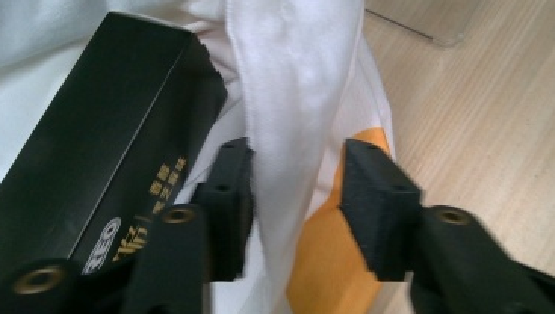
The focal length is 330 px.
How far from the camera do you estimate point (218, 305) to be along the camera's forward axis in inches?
5.69

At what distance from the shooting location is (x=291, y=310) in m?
0.136

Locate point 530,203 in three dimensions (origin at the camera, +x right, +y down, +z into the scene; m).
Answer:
(0.118, 0.022, 0.152)

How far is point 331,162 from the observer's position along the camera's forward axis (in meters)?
0.150

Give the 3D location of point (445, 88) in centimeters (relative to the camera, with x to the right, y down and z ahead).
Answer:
(9.1, -3.7, 17.9)

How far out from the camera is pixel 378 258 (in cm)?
8.3

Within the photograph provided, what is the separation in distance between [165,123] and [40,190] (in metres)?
0.055

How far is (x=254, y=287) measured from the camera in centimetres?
14.4

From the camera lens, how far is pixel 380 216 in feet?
0.262

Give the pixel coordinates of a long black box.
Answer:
(83,159)

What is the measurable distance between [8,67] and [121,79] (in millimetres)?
81

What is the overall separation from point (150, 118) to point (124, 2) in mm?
80

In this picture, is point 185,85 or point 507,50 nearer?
point 185,85

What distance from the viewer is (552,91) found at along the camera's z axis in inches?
6.64

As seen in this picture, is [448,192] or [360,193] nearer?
[360,193]

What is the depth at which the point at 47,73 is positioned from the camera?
0.599 ft

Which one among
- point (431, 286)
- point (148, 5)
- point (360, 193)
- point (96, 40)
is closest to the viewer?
point (431, 286)

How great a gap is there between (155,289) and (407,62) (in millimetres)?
180
